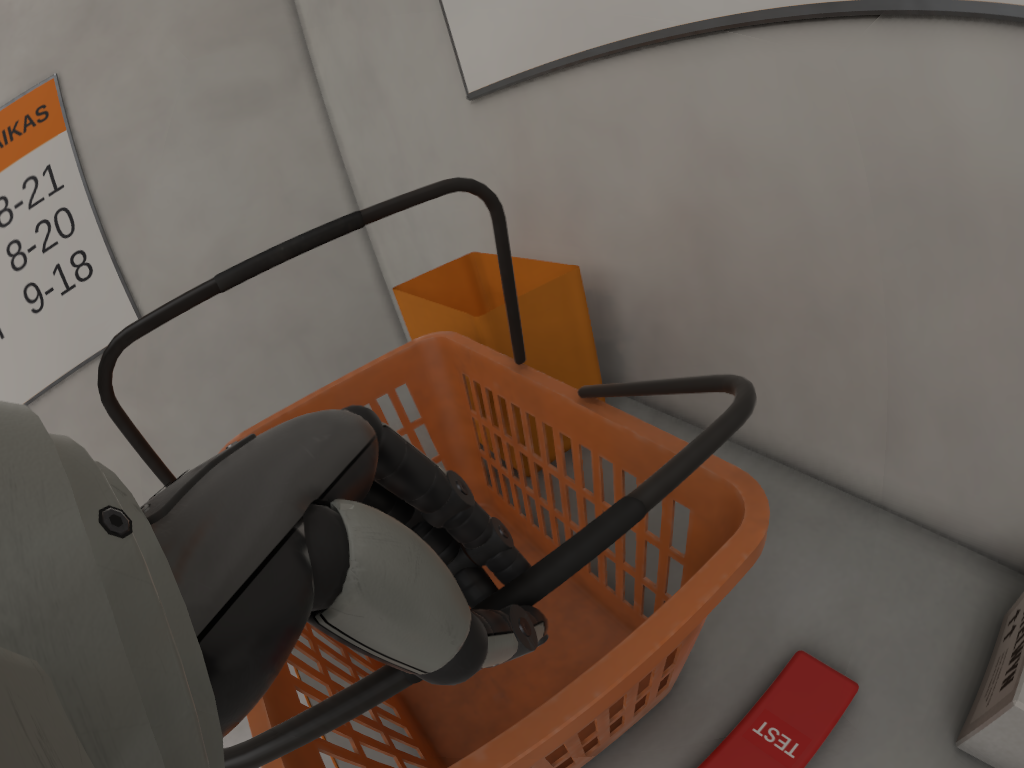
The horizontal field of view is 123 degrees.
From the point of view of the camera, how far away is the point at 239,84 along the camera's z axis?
102.0 cm

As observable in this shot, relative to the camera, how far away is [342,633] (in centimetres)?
7.0

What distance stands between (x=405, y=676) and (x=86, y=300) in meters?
1.449

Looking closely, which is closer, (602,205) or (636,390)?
(636,390)

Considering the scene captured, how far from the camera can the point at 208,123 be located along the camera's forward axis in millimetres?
1011

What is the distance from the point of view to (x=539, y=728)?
15.8cm

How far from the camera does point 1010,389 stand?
249 millimetres

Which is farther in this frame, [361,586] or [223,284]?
[223,284]

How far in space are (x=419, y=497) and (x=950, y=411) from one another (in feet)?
1.544

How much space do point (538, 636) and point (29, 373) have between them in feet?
5.182

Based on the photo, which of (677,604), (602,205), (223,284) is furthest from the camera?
(602,205)

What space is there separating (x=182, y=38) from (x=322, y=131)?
0.547m

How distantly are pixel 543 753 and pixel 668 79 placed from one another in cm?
54.5

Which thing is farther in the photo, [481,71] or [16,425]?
[481,71]

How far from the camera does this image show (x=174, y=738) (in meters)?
0.027

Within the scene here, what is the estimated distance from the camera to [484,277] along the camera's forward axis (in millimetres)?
799

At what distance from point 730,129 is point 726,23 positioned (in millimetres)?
106

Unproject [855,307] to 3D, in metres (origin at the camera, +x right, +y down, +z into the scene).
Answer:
(0.322, -0.072, 0.365)

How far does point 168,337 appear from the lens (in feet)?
3.706

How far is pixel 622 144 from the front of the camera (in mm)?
499

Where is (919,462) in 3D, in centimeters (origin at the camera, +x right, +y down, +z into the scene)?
(41.6, 8.0, 35.9)

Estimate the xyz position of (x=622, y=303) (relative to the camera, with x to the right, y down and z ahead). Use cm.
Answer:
(15.4, -11.2, 64.6)

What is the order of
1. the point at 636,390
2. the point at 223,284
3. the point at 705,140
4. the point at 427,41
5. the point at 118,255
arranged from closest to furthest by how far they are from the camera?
the point at 223,284 < the point at 636,390 < the point at 705,140 < the point at 427,41 < the point at 118,255
